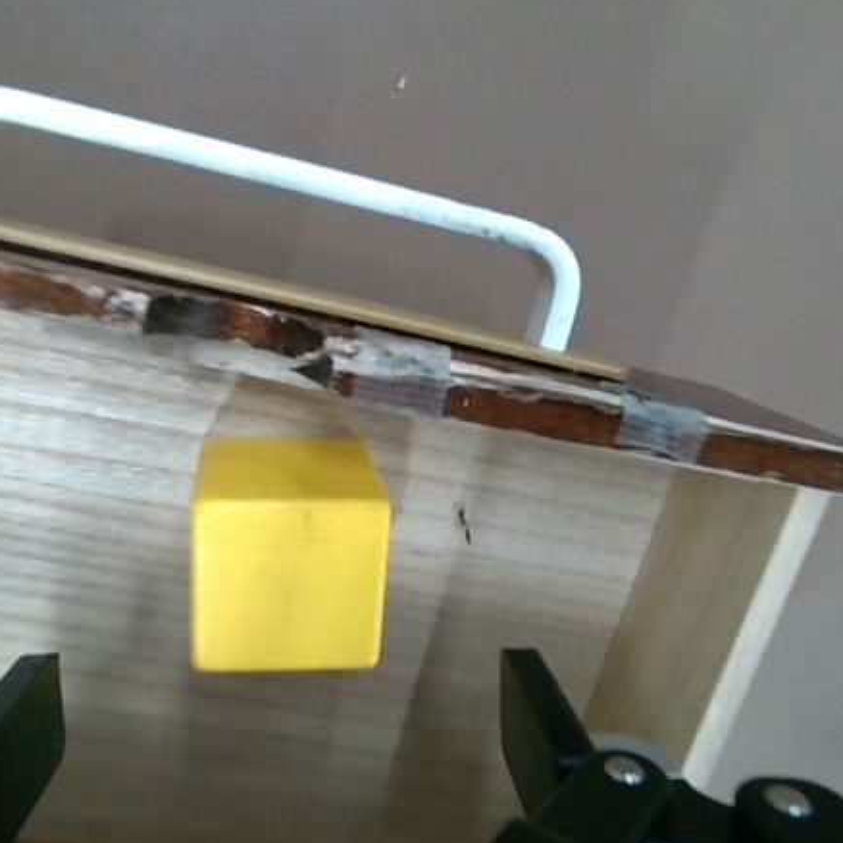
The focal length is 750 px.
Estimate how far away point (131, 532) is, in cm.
23.0
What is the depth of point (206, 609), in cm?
17.7
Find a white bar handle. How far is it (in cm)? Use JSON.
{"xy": [251, 172], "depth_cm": 17.6}
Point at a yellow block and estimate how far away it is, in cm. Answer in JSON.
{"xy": [289, 553], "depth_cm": 17.5}
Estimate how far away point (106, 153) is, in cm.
31.0
